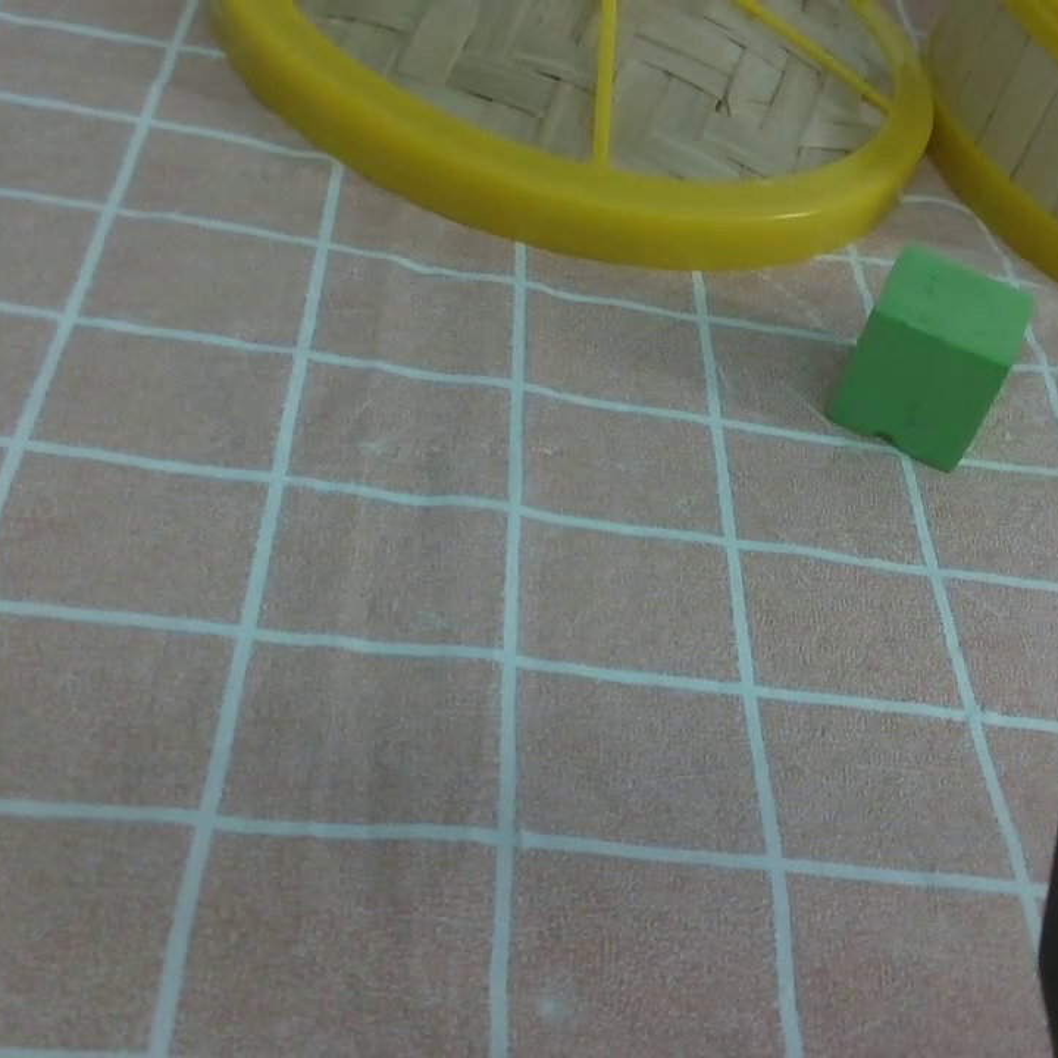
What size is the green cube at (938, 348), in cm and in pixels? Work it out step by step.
Real size ≈ 4.6 cm
Edges: (895, 446), (972, 271)
Size in pixels = √((972 - 895)² + (446 - 271)²) = 191 px
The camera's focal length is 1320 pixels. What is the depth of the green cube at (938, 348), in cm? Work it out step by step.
Depth = focal length × real size / size in pixels = 1320 × 4.6 / 191 = 31.8 cm
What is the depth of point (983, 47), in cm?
40.6
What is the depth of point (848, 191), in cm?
37.4
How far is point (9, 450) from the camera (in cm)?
25.1
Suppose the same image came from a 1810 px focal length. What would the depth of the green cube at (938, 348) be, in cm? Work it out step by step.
Depth = focal length × real size / size in pixels = 1810 × 4.6 / 191 = 43.6 cm
